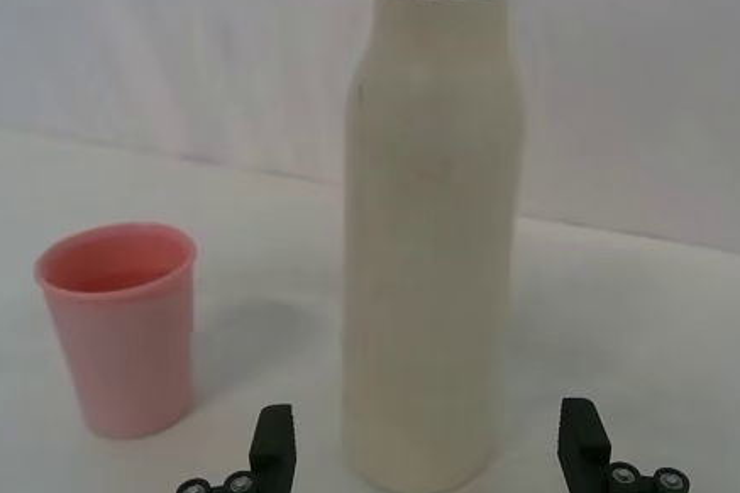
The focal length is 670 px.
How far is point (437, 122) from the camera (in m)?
0.219
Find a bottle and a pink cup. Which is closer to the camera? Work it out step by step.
Bottle: at (436, 124), depth ≈ 21.9 cm
Pink cup: at (134, 348), depth ≈ 28.4 cm
Depths: 21.9 < 28.4
Answer: bottle
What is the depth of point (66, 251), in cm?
30.7
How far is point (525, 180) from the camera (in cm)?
53.1
